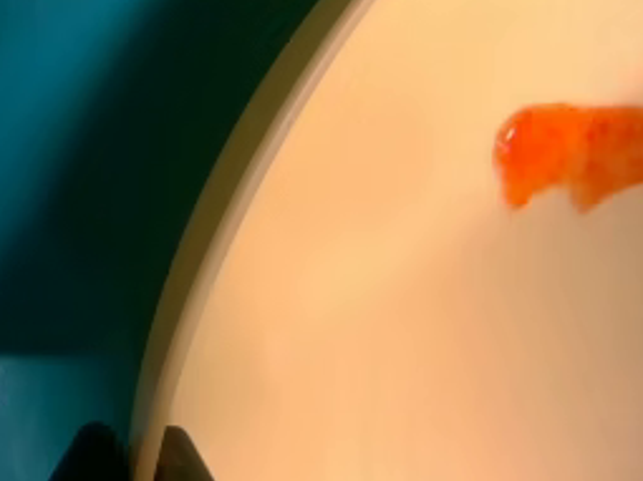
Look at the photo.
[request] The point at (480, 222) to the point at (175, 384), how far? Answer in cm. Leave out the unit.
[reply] 5.0
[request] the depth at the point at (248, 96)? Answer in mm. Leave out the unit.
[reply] 104
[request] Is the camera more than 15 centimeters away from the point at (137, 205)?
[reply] no
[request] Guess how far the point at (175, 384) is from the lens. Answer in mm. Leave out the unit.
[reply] 101
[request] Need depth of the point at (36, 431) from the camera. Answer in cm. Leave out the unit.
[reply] 10.7
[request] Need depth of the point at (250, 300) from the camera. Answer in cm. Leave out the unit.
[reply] 10.5
